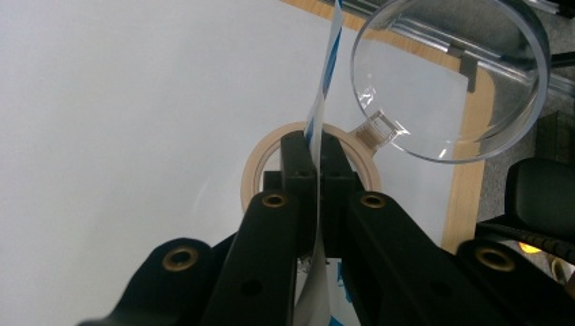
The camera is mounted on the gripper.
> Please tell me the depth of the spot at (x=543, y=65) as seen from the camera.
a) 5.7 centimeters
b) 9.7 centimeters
b
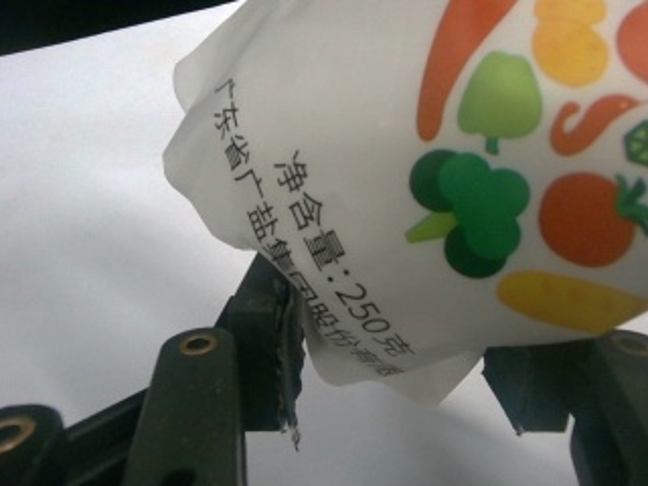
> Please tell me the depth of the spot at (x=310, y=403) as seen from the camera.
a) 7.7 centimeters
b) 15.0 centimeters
b
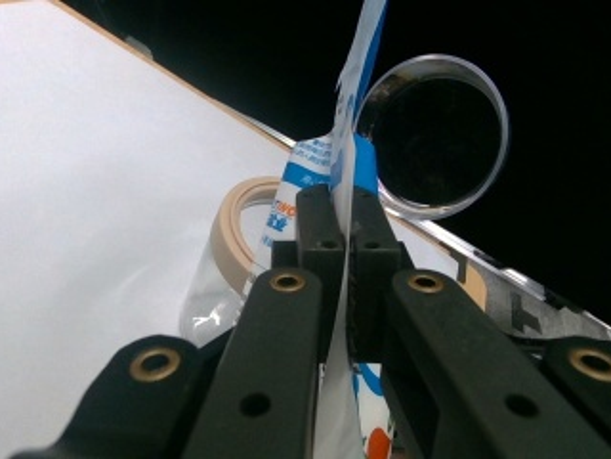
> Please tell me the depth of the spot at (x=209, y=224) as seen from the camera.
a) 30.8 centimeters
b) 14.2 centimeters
a
